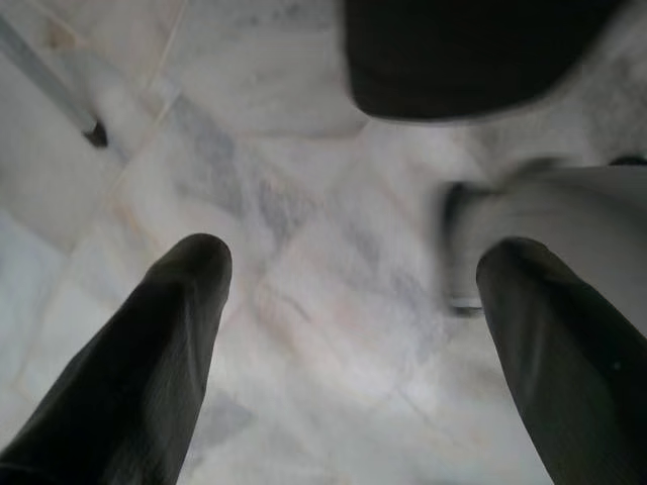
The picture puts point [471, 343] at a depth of 615 mm.
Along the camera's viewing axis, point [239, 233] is 625 mm out.
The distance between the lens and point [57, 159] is 630 mm.
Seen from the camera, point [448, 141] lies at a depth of 565 mm.
